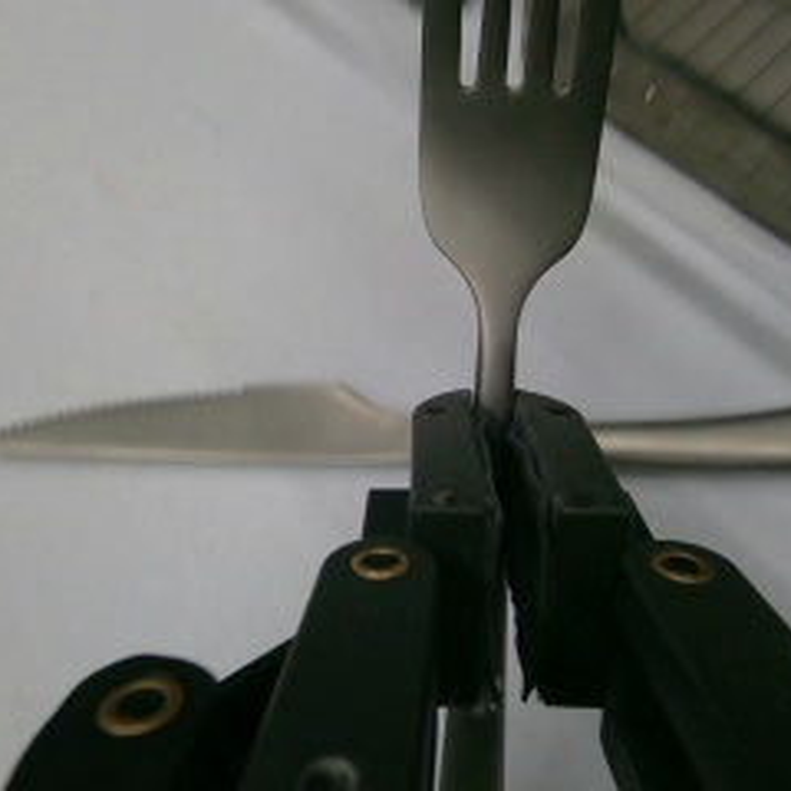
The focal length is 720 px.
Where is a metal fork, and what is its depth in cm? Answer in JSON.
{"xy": [509, 136], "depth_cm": 9.1}
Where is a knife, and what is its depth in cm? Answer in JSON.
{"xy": [271, 423], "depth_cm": 18.4}
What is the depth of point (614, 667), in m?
0.073
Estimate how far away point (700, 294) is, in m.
0.188
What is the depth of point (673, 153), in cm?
19.9
